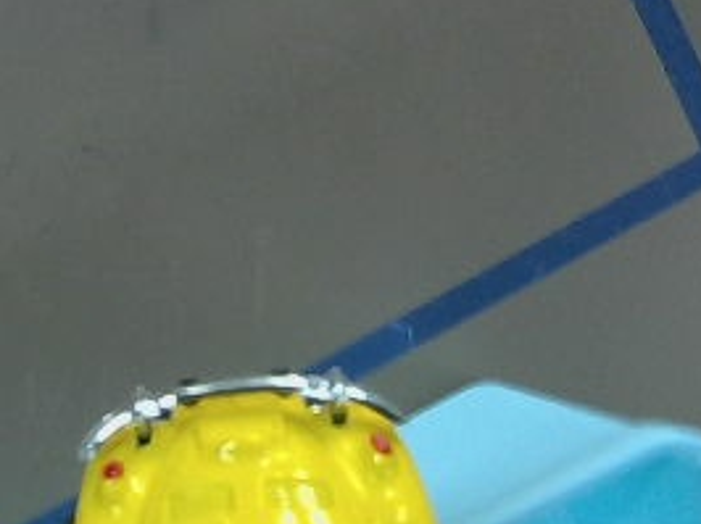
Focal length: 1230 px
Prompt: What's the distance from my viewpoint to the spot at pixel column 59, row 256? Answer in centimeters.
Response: Around 32.0 cm.

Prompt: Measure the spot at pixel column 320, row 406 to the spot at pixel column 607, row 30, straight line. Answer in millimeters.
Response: Around 218 mm.

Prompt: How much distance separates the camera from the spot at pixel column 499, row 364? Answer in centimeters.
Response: Around 35.1 cm.

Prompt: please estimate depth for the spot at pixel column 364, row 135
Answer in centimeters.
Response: Around 33.5 cm.

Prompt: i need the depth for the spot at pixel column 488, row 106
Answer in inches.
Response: Around 13.5 in.

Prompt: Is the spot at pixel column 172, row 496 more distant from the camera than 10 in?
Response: No.

